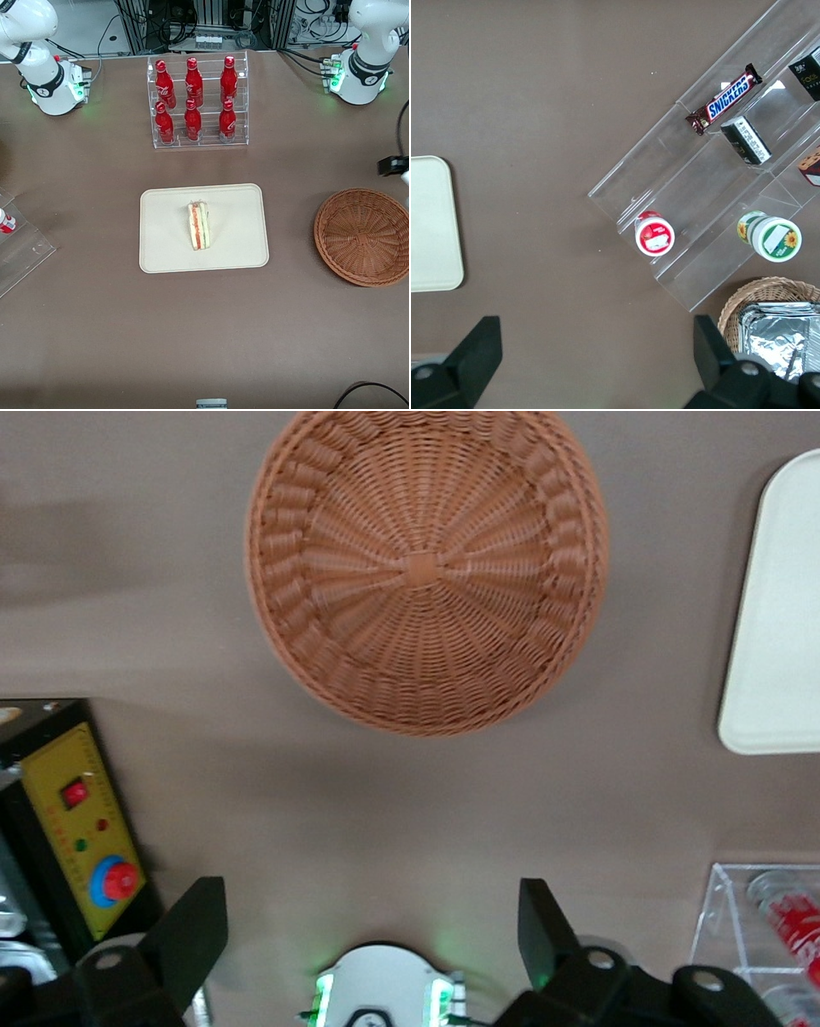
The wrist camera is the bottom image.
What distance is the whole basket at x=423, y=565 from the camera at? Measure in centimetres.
That's 43.8 cm.
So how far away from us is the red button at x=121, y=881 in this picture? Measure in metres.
Somewhere near 0.569 m.
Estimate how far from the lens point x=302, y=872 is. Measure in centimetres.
62.5 cm from the camera.
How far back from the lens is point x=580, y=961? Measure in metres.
That's 0.103 m.
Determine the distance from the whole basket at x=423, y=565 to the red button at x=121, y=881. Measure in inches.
19.3 in
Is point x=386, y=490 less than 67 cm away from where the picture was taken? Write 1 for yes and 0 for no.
1
